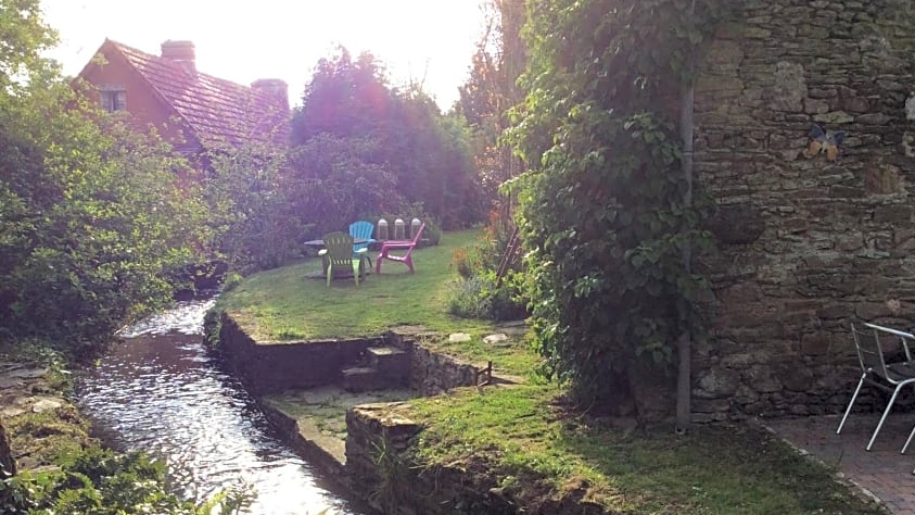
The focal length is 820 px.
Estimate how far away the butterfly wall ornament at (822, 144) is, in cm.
571.1
